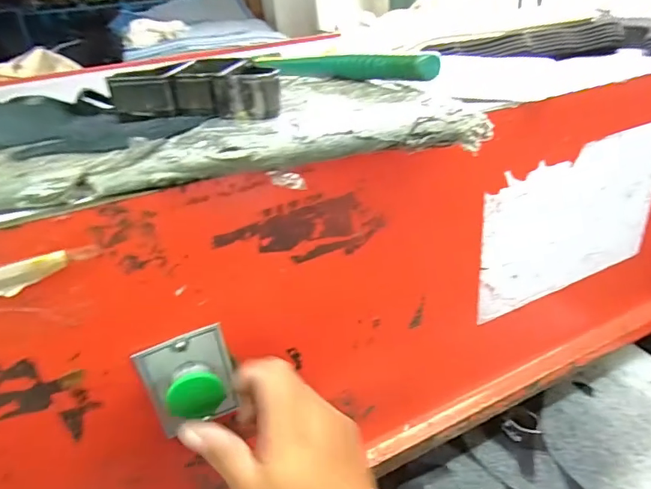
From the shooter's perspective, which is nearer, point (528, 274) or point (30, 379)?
point (30, 379)

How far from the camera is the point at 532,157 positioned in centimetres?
40.9

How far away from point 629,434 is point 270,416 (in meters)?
0.482

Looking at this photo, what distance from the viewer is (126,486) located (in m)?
0.381

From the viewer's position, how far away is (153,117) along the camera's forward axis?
1.237 feet

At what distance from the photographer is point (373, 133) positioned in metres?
0.293

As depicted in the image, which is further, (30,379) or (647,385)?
(647,385)

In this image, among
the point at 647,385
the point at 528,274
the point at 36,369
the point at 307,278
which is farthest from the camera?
the point at 647,385

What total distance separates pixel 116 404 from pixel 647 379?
2.096 feet

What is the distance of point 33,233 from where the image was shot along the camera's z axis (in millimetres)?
276

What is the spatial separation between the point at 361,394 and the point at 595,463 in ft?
0.959

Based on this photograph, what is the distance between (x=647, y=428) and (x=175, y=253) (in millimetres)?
579

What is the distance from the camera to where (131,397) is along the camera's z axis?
1.152 ft

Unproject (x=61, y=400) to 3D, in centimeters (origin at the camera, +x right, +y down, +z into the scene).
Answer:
(-17.8, 10.6, 33.1)

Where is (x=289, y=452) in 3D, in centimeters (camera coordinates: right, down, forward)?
(-2.1, 12.6, 28.7)

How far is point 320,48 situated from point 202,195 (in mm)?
396

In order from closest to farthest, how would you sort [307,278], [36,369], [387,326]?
[36,369] < [307,278] < [387,326]

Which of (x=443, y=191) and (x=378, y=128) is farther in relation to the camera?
(x=443, y=191)

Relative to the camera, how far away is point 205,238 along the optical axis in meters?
0.321

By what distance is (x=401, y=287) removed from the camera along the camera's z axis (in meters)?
0.417

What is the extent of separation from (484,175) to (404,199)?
80 millimetres

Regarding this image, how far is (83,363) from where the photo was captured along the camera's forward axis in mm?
324

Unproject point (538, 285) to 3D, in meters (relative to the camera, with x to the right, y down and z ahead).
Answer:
(0.231, 0.044, 0.497)
